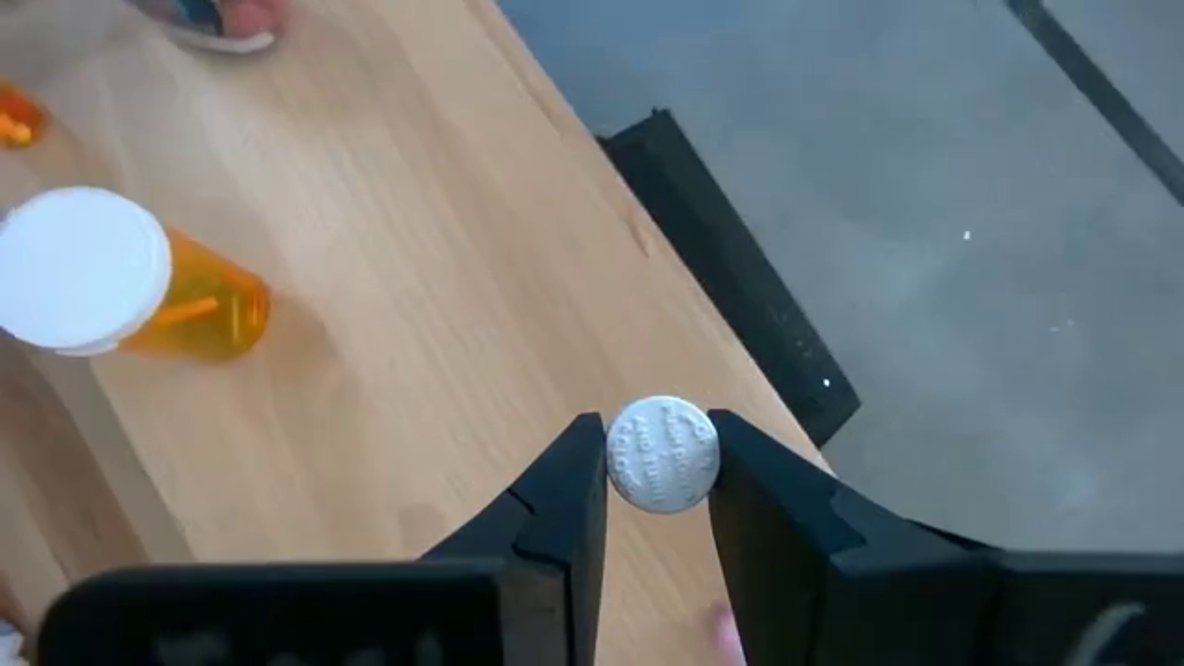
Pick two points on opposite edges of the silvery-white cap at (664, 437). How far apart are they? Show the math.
Real size ≈ 1.8 cm
Edges: (664, 396), (664, 513)
Size in the image = 513 − 396 = 117 px
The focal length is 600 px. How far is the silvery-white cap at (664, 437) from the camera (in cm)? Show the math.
Depth = focal length × real size ÷ size in the image = 600 × 1.8 ÷ 117 = 9.2 cm
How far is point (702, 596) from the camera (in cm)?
21.4
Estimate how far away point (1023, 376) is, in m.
1.25
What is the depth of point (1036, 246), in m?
1.30
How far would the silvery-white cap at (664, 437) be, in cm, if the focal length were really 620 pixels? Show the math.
Depth = focal length × real size ÷ size in the image = 620 × 1.8 ÷ 117 = 9.5 cm
